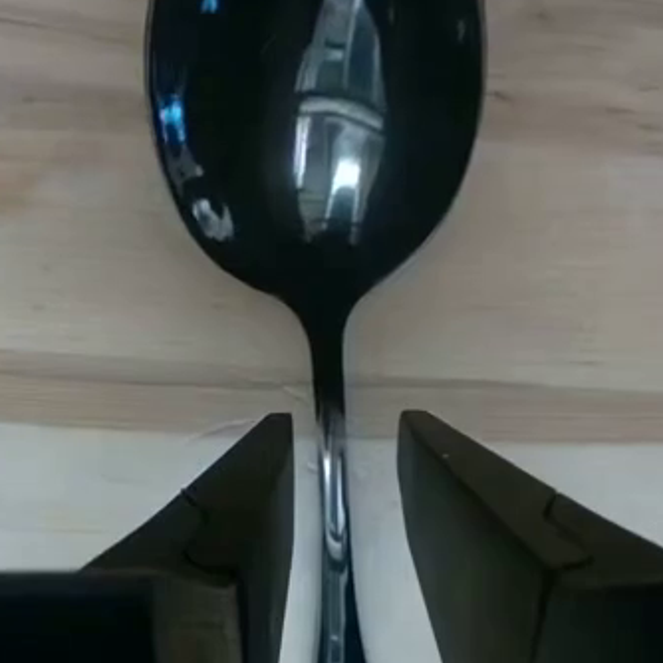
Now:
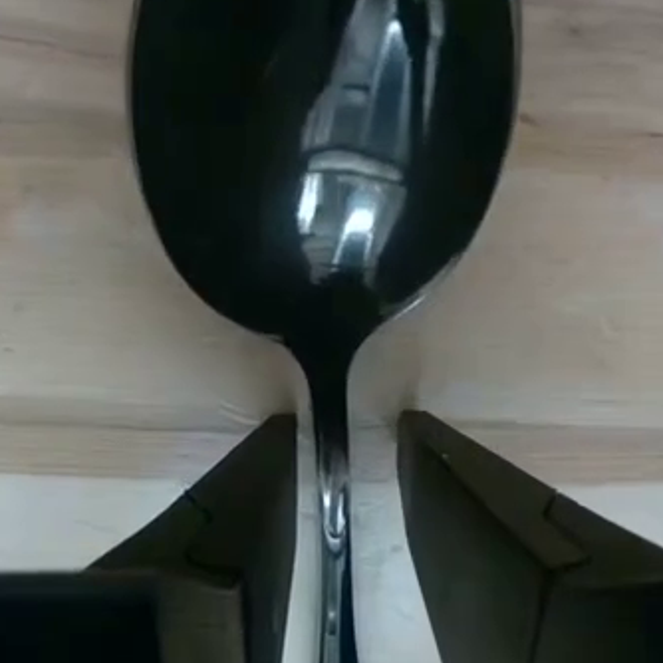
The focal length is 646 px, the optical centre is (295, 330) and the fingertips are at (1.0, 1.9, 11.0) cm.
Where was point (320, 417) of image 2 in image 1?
[319, 377]
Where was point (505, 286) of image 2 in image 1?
[485, 254]
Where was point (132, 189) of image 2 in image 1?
[150, 159]
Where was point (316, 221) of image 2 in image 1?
[307, 170]
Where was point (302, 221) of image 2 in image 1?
[296, 175]
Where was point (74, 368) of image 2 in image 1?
[98, 325]
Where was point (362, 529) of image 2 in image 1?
[360, 486]
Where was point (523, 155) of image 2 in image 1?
[496, 129]
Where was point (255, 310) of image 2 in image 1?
[256, 267]
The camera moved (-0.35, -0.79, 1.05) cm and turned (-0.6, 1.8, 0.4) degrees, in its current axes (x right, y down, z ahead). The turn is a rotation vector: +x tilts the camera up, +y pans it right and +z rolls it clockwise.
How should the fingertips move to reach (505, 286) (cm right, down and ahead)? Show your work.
In image 1: (485, 254)
Lens distortion: small
With the camera's turn undone = (485, 254) rotated by (0.6, -1.8, -0.4) degrees = (463, 247)
Parallax in x = 463 − 505 = -42 px
Pixels from centre = 463 − 295 = 168 px
Depth = (focal length × move right − pixels from centre × move ahead) / parallax = (646 × (-0.35) − 168 × 1.05) / (-42) = (-226.1 − 176.4) / (-42) = -402.5 / (-42) = 9.6 cm
Right of the camera = (x − centre x) × depth / focal length = (505 − 295) × 9.6 / 646 = 3.1 cm
Down from the camera = (y − centre y) × depth / focal length = (286 − 330) × 9.6 / 646 = -0.7 cm
Offset = (right, down, depth) − fingertips = (3.1, -0.7, 9.6) − (1.0, 1.9, 11.0) = (2.1, -2.6, -1.4) cm
Would the fingertips close on that exact spot? no
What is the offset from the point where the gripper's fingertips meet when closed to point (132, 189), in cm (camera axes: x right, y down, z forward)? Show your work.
In image 1: (150, 159)
Lens distortion: small
With the camera's turn undone = (150, 159) rotated by (0.6, -1.8, -0.4) degrees = (127, 152)
Parallax in y = 152 − 189 = -37 px
Pixels from centre = 152 − 330 = -178 px
Depth = (focal length × move down − pixels from centre × move ahead) / parallax = (646 × (-0.79) − (-178) × 1.05) / (-37) = (-510.34 − (-186.9)) / (-37) = -323.44 / (-37) = 8.7 cm
Right of the camera = (x − centre x) × depth / focal length = (132 − 295) × 8.7 / 646 = -2.2 cm
Down from the camera = (y − centre y) × depth / focal length = (189 − 330) × 8.7 / 646 = -1.9 cm
Offset = (right, down, depth) − fingertips = (-2.2, -1.9, 8.7) − (1.0, 1.9, 11.0) = (-3.2, -3.8, -2.3) cm
Would the fingertips close on that exact spot? no
